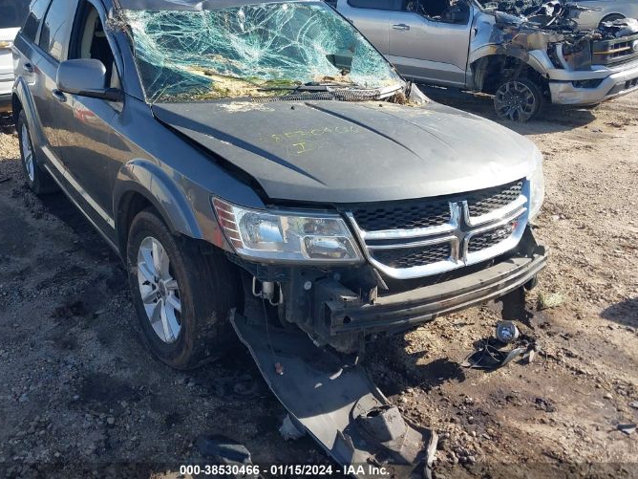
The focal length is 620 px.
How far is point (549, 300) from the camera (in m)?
3.905
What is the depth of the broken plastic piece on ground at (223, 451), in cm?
261.5
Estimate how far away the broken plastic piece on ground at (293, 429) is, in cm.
274.2
